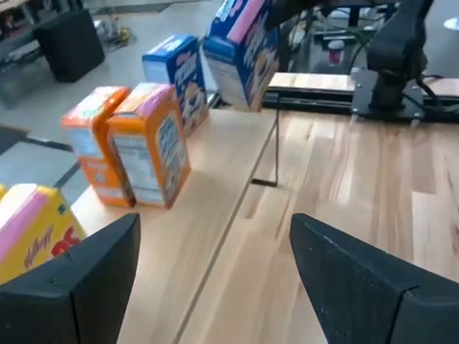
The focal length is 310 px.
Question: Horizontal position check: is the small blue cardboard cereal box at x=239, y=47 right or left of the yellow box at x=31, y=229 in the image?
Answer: Right

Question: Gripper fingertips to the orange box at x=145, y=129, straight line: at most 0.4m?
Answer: Yes

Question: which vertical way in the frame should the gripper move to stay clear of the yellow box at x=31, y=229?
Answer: Up

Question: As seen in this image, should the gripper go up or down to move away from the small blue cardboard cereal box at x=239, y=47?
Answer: Down

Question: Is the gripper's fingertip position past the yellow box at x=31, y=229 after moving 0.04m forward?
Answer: No

